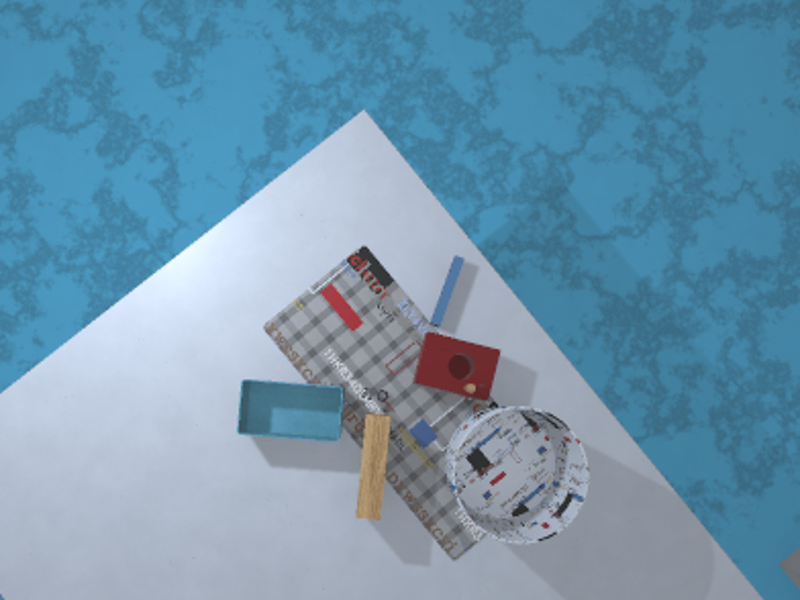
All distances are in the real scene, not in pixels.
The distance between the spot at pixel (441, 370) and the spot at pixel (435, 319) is 0.094 m.
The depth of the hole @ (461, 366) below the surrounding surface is 0.051 m.
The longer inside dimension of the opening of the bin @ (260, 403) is 0.163 m.
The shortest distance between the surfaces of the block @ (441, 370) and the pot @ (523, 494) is 0.012 m.
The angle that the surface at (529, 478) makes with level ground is 0 degrees.
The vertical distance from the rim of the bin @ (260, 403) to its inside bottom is 0.066 m.
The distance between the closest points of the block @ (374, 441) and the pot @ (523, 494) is 0.099 m.
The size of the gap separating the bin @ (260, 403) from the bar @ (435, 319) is 0.187 m.
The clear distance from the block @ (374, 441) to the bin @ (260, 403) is 0.040 m.
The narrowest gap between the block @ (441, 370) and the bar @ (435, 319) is 0.017 m.
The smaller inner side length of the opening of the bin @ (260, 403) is 0.086 m.
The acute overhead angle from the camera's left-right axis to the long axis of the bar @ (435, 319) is 70 degrees.
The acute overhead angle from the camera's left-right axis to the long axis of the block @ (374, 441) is 84 degrees.
